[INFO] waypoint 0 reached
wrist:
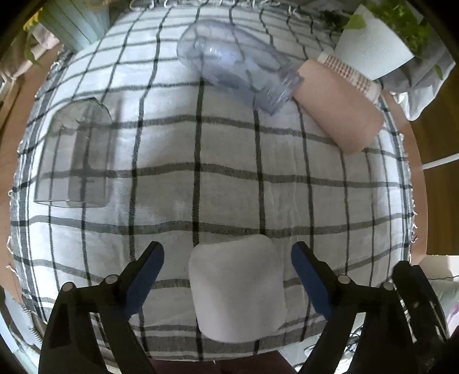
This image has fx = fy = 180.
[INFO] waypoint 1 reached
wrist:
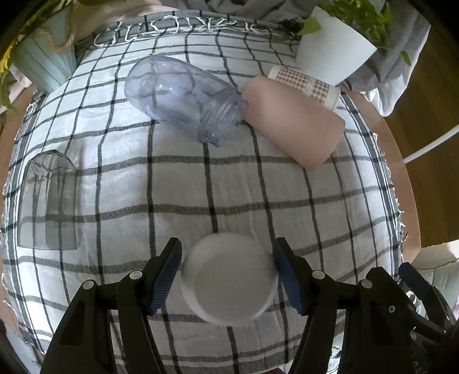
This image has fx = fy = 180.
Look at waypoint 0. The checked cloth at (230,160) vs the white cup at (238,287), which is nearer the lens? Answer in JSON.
{"estimate": "white cup"}
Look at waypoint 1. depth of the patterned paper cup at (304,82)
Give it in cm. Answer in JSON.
{"estimate_cm": 16.9}
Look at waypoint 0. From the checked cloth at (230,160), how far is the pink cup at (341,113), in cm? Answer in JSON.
{"estimate_cm": 12.6}
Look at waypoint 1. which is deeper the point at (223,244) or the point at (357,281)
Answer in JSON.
{"estimate": "point at (357,281)"}
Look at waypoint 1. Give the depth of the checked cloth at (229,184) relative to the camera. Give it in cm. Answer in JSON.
{"estimate_cm": 17.4}
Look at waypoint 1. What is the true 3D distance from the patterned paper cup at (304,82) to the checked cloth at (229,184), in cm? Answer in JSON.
{"estimate_cm": 15.8}
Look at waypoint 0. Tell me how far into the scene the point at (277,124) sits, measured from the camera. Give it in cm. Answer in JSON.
{"estimate_cm": 17.3}
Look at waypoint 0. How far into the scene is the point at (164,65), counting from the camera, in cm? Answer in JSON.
{"estimate_cm": 16.4}
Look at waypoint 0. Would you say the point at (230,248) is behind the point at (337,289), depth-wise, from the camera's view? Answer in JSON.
{"estimate": true}
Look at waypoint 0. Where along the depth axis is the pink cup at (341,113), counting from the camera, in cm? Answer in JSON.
{"estimate_cm": 13.6}
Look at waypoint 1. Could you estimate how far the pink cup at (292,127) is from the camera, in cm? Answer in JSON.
{"estimate_cm": 15.1}
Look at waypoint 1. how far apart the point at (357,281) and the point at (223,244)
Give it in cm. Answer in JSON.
{"estimate_cm": 21.1}
